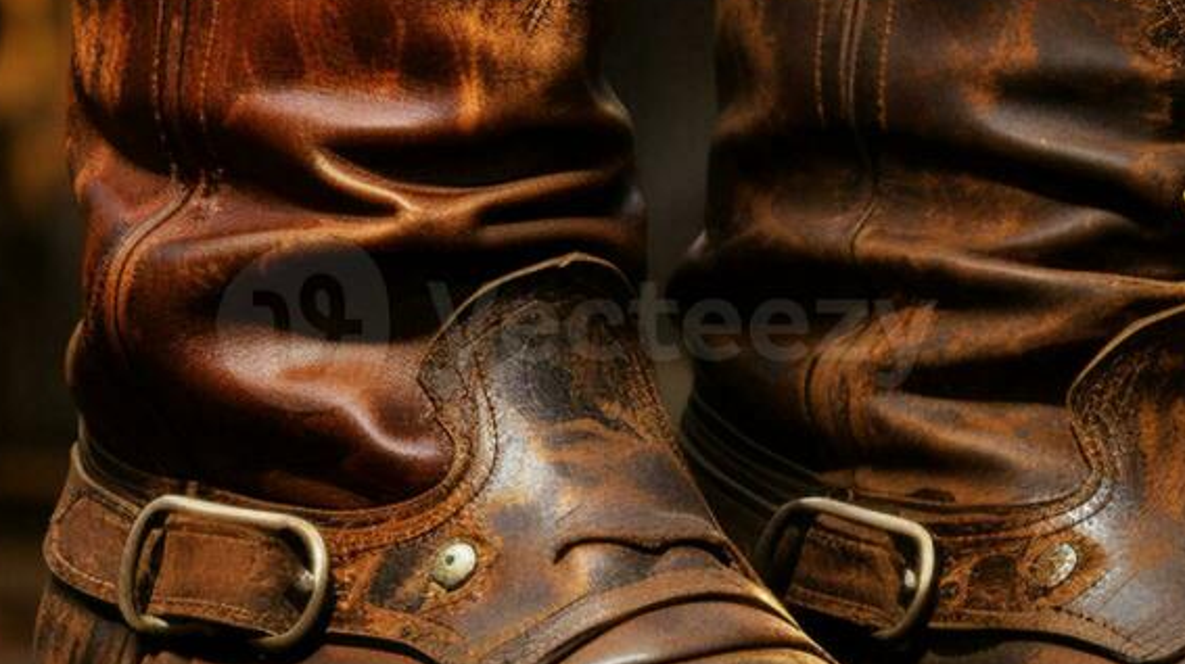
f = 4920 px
| the spot at pixel [538, 639] depth estimate | 98.5 cm. |
| distance the metal buckle at pixel [237, 518] to the brown leather cowboy boot at pixel [467, 441] | 5.0 cm. |
| measured depth of the metal buckle at pixel [237, 518] | 101.1 cm. |
